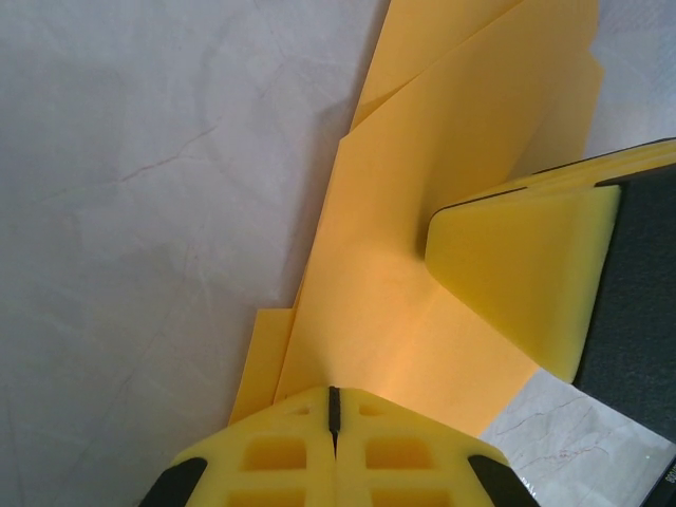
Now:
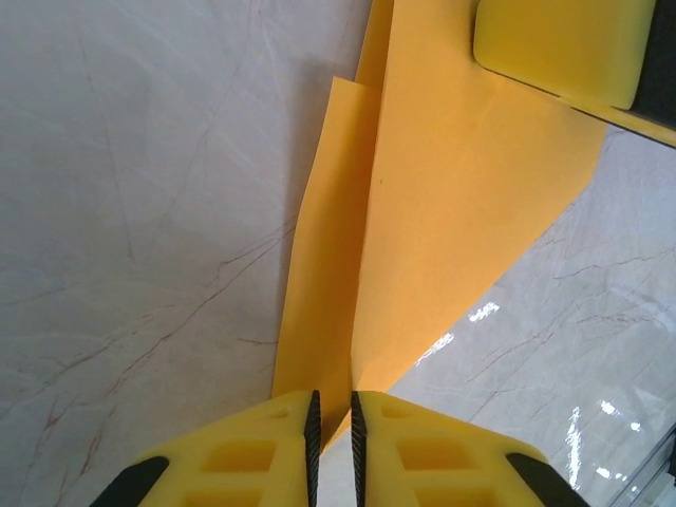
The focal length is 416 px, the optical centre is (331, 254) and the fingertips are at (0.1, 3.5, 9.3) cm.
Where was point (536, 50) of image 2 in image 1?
[477, 286]
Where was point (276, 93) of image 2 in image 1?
[210, 328]
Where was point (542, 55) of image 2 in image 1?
[483, 293]
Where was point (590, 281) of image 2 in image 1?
[533, 428]
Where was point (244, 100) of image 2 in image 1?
[174, 341]
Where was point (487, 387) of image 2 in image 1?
out of view
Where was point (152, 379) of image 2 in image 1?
out of view
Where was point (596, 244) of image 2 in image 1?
[538, 394]
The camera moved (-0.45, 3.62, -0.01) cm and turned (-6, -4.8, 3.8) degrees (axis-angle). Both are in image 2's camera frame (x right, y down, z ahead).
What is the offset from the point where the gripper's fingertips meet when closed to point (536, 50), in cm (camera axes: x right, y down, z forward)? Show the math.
Same point in image 1: (477, 286)
Lens distortion: small
Corrected for the turn = (477, 286) rotated by (6, 4.8, -3.8) degrees = (518, 231)
Shift in y = 231 - 50 = 181 px
Pixels from centre = 231 - 254 = -23 px
Depth = (focal length · move down - pixels from centre · move ahead) / shift = (416 · 3.62 - (-23) · (-0.01)) / 181 = (1505.92 - 0.23) / 181 = 1505.69 / 181 = 8.3 cm
Right of the camera = (x - centre x) · depth / focal length = (536 - 331) · 8.3 / 416 = 4.1 cm
Down from the camera = (y - centre y) · depth / focal length = (50 - 254) · 8.3 / 416 = -4.1 cm
Offset = (right, down, depth) - fingertips = (4.1, -4.1, 8.3) - (0.1, 3.5, 9.3) = (4.0, -7.6, -1.0) cm
Is that point where the fingertips would close? no
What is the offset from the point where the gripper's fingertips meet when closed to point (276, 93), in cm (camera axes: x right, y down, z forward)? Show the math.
Same point in image 1: (210, 328)
Lens distortion: small
Corrected for the turn = (210, 328) rotated by (6, 4.8, -3.8) degrees = (252, 289)
Shift in y = 289 - 93 = 196 px
Pixels from centre = 289 - 254 = 35 px
Depth = (focal length · move down - pixels from centre · move ahead) / shift = (416 · 3.62 - 35 · (-0.01)) / 196 = (1505.92 - (-0.35)) / 196 = 1506.27 / 196 = 7.7 cm
Right of the camera = (x - centre x) · depth / focal length = (276 - 331) · 7.7 / 416 = -1.0 cm
Down from the camera = (y - centre y) · depth / focal length = (93 - 254) · 7.7 / 416 = -3.0 cm
Offset = (right, down, depth) - fingertips = (-1.0, -3.0, 7.7) - (0.1, 3.5, 9.3) = (-1.1, -6.5, -1.6) cm
Is that point where the fingertips would close? no
